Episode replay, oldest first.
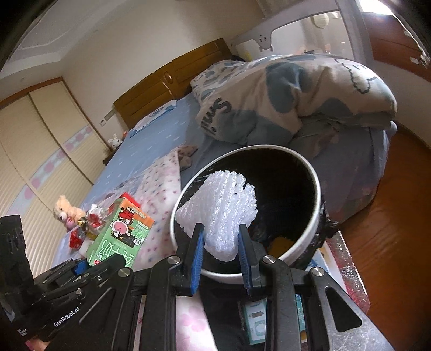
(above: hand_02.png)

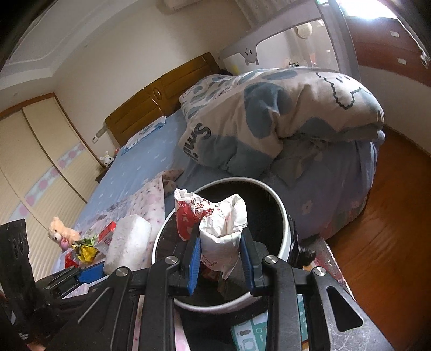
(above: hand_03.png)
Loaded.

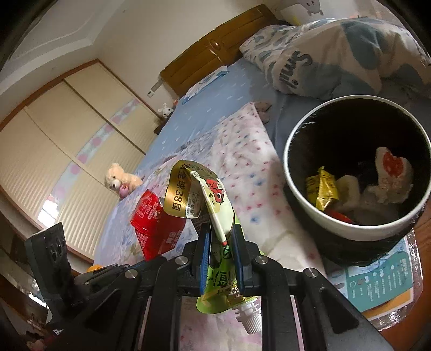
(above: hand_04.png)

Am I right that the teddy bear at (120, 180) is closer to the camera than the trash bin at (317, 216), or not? no
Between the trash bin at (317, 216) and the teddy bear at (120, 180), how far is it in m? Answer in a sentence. The real-world distance between the teddy bear at (120, 180) and the trash bin at (317, 216) is approximately 0.79m.
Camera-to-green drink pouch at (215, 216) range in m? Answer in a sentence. The distance from the camera to the green drink pouch at (215, 216) is 0.10m.
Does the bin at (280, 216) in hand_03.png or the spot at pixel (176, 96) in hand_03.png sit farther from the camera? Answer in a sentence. As for the bin at (280, 216) in hand_03.png and the spot at pixel (176, 96) in hand_03.png, the farther away is the spot at pixel (176, 96) in hand_03.png.
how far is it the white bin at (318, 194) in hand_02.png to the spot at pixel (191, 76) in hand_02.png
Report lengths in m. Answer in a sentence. The distance of the white bin at (318, 194) in hand_02.png from the spot at pixel (191, 76) in hand_02.png is about 2.25m.
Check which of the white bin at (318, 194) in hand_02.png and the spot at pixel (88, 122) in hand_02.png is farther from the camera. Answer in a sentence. Ranking the white bin at (318, 194) in hand_02.png and the spot at pixel (88, 122) in hand_02.png by depth, the farther comes out as the spot at pixel (88, 122) in hand_02.png.
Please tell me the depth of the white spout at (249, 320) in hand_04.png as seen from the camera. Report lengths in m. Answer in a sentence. The white spout at (249, 320) in hand_04.png appears at a camera distance of 0.09m.
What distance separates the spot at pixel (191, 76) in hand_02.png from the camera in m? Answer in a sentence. The spot at pixel (191, 76) in hand_02.png is at a depth of 1.82m.
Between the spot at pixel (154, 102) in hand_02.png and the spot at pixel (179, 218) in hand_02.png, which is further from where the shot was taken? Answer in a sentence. Of the spot at pixel (179, 218) in hand_02.png and the spot at pixel (154, 102) in hand_02.png, the one farther from the camera is the spot at pixel (154, 102) in hand_02.png.
